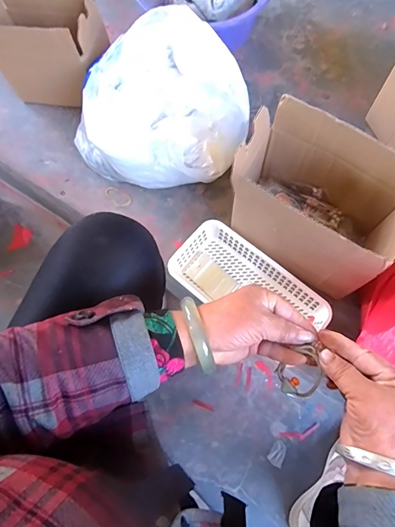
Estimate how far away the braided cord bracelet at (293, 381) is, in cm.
35.9
